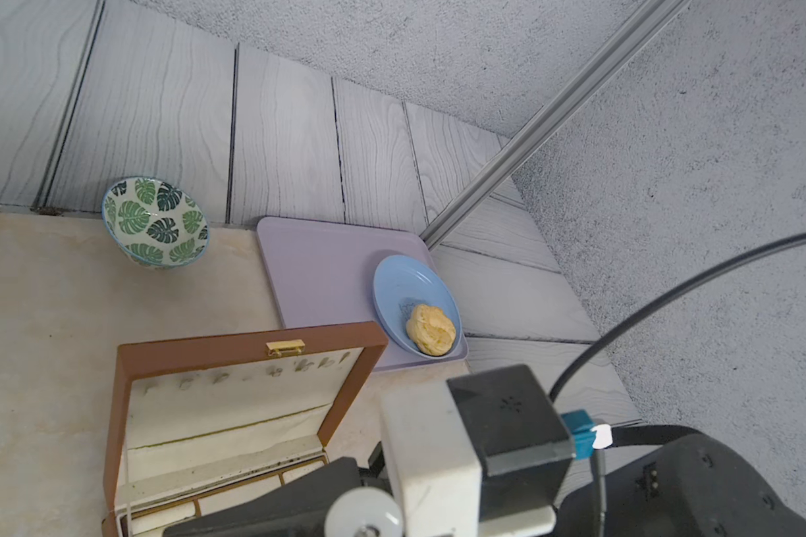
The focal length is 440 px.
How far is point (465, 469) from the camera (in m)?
0.105
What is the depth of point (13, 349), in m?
0.444
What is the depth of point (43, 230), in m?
0.511
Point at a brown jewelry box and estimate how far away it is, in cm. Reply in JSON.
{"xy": [230, 408], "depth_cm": 40.5}
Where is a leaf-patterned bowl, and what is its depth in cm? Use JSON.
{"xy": [156, 222], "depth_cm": 58.4}
